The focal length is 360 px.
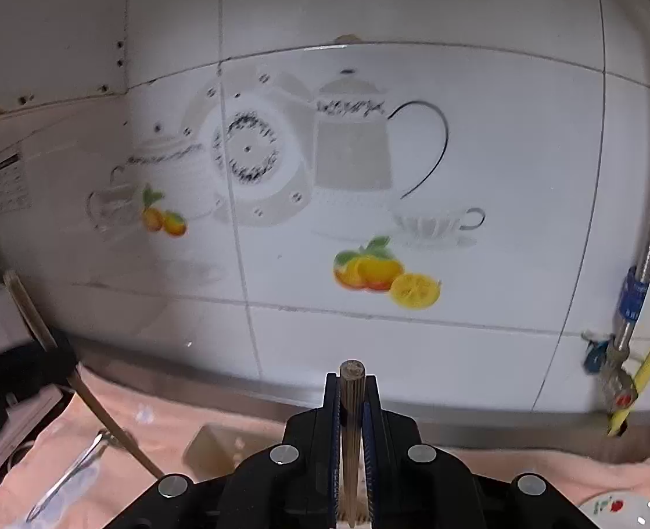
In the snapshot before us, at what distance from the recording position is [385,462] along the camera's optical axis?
0.075 metres

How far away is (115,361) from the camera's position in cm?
47.0

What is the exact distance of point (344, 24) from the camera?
0.242m

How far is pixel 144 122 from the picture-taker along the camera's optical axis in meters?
0.324

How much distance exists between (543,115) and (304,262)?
251 millimetres

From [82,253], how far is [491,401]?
0.572 metres

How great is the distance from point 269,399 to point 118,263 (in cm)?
26.4

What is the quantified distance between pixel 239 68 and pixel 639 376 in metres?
0.517

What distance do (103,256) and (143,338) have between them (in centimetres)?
13.2

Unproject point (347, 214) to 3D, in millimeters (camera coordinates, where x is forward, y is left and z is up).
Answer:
(310, -19, 44)

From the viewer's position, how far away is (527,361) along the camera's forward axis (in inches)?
12.46

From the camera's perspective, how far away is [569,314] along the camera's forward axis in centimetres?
28.4

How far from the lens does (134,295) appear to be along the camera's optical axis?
433mm

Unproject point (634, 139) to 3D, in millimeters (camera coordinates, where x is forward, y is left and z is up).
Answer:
(203, -256, 114)

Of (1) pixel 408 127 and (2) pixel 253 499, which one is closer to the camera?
(2) pixel 253 499

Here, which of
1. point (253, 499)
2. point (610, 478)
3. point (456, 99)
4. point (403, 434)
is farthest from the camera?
point (610, 478)

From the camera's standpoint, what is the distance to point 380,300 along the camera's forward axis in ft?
1.103

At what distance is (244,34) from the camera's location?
265mm

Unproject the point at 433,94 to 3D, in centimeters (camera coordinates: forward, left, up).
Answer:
(24.9, -8.2, 13.5)

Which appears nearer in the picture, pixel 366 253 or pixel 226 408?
pixel 366 253

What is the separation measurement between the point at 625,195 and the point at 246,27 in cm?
36.1

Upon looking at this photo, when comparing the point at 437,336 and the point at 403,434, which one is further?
the point at 437,336

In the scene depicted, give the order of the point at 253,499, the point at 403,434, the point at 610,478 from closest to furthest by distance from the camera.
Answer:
1. the point at 253,499
2. the point at 403,434
3. the point at 610,478
